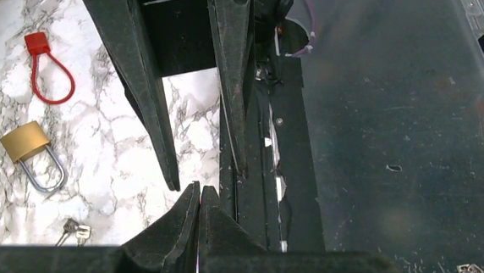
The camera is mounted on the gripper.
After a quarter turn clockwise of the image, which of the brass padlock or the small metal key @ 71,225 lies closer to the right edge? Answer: The brass padlock.
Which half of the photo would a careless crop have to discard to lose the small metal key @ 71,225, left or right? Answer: Left.
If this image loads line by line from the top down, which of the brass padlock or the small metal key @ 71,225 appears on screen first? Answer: The brass padlock.
